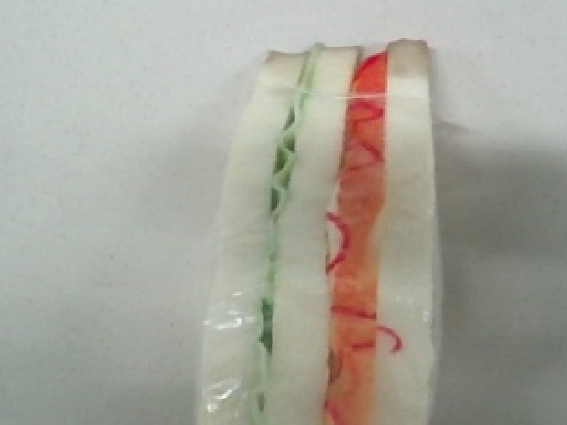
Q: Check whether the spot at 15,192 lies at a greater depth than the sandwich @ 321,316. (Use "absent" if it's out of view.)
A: yes
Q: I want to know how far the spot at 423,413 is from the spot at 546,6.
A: approximately 4.6 inches
